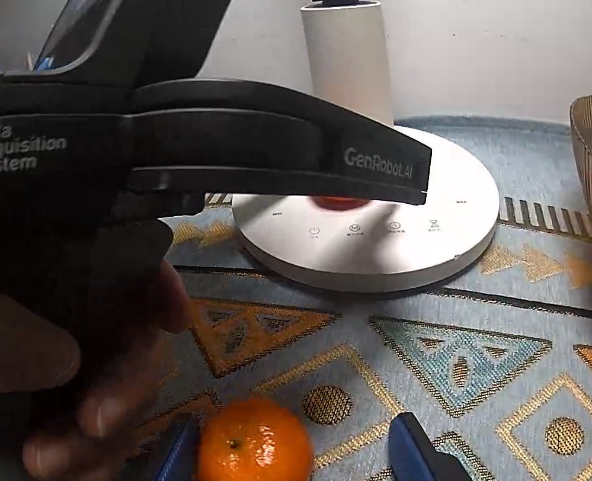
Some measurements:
Operator: Please identify which of the point at (272, 12) and the point at (436, 429) is nearest the camera. Tell me briefly.
Robot: The closer one is the point at (436, 429).
Operator: Going by depth from the camera, is the point at (373, 450) the nearer one relative to the point at (527, 274)? True or false?
Robot: true
Operator: Give me the range from the camera to the point at (584, 344). Tell me briefly.
Robot: Close to 126 mm.
Operator: How far does the camera sit from the point at (418, 247)? Tell me briefly.
Robot: Roughly 163 mm from the viewpoint.
Operator: Guess how far the point at (409, 31) is from the lens. Tell me briefly.
Robot: Close to 230 mm.
Operator: What is the Euclidean distance between the point at (272, 12) and the point at (527, 274)? Tell me briefly.
Robot: About 252 mm apart.
